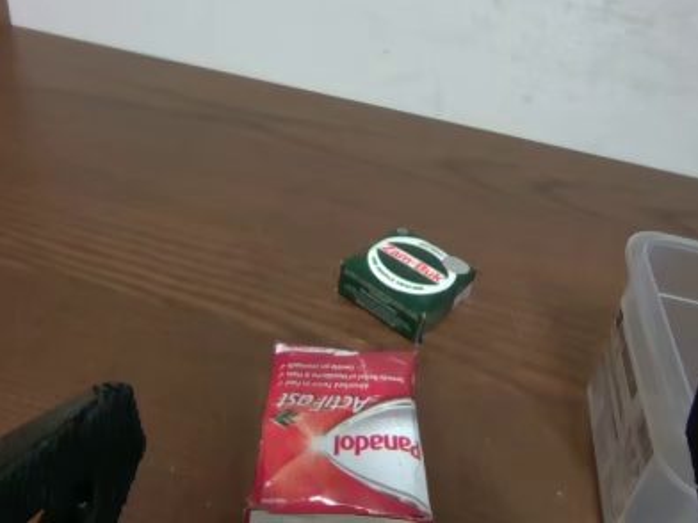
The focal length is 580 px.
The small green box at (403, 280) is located 25 cm from the end effector's fingertips.
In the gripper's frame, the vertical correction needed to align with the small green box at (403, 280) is 12 cm down.
